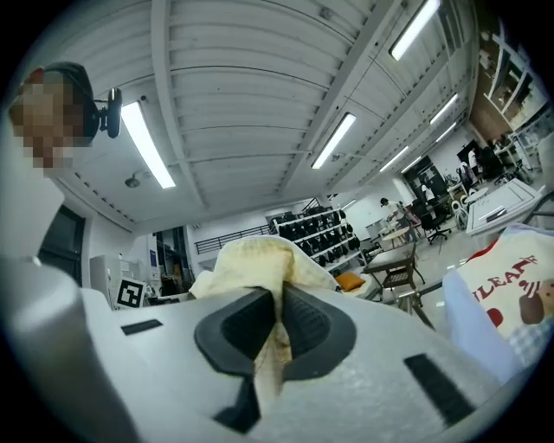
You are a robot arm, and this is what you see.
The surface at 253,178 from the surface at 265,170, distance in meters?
0.31
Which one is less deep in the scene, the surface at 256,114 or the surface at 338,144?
surface at 256,114
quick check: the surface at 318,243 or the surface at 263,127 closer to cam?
surface at 263,127
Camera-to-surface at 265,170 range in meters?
2.61
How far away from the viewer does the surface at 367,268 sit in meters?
1.44
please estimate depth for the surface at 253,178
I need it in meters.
2.68
